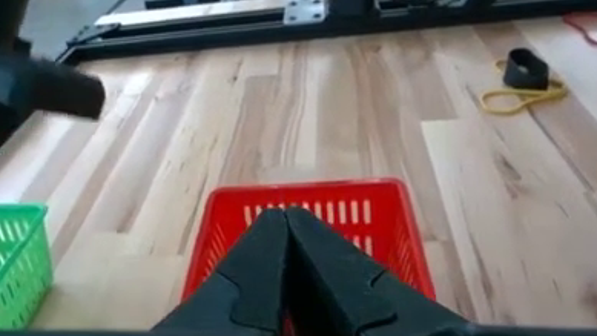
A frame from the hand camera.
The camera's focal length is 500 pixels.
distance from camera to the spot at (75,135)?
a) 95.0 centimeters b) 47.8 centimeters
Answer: b) 47.8 centimeters
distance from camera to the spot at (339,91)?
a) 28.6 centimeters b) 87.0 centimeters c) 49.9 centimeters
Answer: c) 49.9 centimeters
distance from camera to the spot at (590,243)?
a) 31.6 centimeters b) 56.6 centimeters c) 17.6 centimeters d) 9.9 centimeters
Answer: a) 31.6 centimeters
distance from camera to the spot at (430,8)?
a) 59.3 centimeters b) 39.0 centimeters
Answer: a) 59.3 centimeters
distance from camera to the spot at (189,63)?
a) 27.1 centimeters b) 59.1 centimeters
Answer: b) 59.1 centimeters
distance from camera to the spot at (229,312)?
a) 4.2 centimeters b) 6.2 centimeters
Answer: b) 6.2 centimeters
